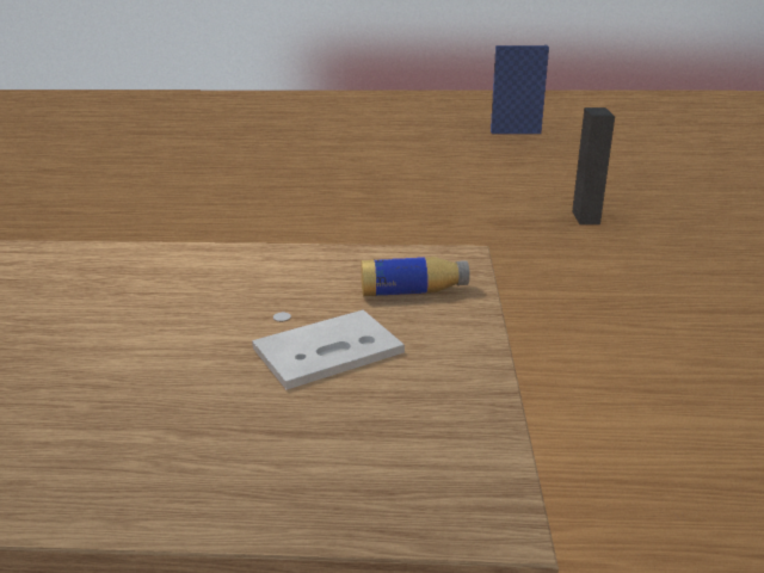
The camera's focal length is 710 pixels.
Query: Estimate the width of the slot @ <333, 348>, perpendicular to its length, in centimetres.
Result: 2.0 cm.
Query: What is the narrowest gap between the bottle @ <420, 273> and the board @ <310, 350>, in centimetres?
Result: 3.7 cm.
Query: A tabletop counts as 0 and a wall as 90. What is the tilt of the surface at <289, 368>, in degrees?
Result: 0°.
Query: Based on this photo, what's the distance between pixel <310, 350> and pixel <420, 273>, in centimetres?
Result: 18.1 cm.
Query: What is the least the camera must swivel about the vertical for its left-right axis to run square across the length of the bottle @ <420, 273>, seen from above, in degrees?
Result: 84°.
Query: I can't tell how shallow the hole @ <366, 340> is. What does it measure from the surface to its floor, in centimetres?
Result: 0.6 cm.
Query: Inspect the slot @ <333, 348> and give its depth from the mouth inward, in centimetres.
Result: 0.7 cm.
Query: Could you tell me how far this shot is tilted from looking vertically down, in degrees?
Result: 64°.
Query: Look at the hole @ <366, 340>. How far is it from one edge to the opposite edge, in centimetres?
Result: 1.8 cm.
